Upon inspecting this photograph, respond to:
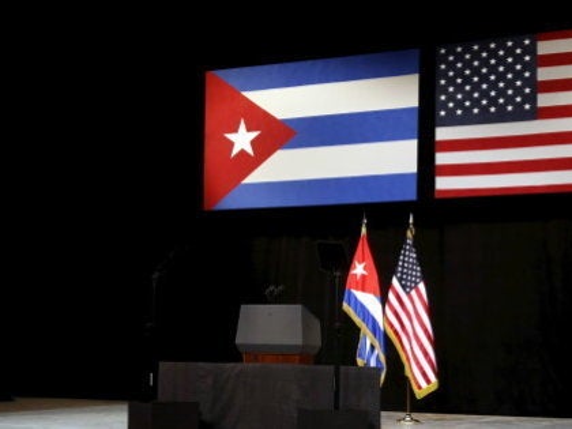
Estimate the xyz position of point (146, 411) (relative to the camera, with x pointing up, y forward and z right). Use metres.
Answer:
(-1.29, 6.05, -0.91)

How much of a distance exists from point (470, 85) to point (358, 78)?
1.20 metres

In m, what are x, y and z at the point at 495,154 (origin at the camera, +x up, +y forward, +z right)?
(0.57, 8.77, 1.99)

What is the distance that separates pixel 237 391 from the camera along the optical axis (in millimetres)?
6224

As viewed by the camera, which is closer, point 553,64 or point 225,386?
point 225,386

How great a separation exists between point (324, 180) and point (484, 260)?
1801mm

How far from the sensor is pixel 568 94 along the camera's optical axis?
856cm

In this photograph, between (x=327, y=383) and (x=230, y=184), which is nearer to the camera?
(x=327, y=383)

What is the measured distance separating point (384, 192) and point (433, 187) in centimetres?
49

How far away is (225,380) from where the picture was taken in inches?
246

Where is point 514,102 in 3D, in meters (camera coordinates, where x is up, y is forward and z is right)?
(1.06, 8.74, 2.16)

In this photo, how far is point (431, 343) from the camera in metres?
8.26

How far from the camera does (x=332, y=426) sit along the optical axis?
550cm

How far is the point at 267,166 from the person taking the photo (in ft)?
32.2

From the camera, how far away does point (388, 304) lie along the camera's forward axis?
845cm

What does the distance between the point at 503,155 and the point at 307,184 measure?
6.69ft

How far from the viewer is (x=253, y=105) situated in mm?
10021

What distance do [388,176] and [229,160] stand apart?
1.83m

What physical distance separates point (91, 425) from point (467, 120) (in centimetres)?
446

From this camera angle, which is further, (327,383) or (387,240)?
(387,240)

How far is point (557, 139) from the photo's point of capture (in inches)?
336
